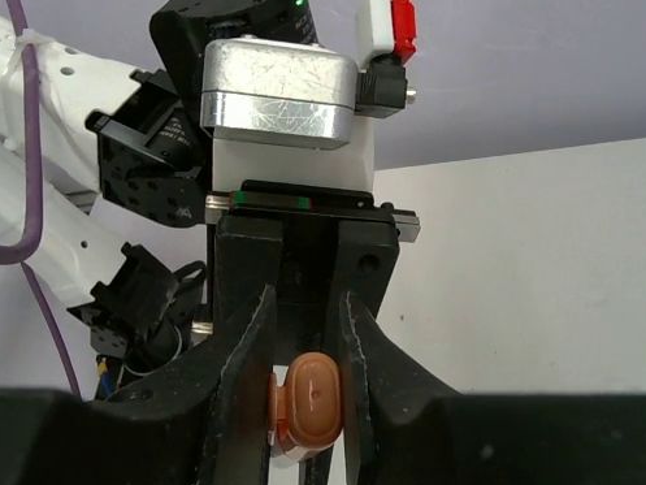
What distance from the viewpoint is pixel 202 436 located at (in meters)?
0.07

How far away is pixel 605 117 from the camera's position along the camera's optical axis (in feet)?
2.33

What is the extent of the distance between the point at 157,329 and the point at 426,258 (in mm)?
302

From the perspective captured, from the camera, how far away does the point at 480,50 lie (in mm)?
642

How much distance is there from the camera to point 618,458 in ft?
0.10

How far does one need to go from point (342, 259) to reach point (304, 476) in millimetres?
84

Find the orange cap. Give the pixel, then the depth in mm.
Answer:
[306,402], 111 mm

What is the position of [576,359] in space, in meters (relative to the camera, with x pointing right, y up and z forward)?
(0.240, -0.111, 0.474)

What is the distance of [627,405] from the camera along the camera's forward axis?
34 mm

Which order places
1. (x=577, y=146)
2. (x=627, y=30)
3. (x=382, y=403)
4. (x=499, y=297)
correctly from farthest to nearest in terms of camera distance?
(x=577, y=146)
(x=627, y=30)
(x=499, y=297)
(x=382, y=403)

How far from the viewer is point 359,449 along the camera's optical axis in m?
0.08

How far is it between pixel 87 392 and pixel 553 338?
0.48m

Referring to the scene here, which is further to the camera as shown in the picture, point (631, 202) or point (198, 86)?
point (631, 202)

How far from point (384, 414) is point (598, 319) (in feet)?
1.68

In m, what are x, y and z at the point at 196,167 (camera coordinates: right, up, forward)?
(-0.065, 0.039, 0.263)

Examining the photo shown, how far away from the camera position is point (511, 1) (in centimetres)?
59.8

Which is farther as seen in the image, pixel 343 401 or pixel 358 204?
pixel 358 204

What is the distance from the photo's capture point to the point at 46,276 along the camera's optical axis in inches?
16.75
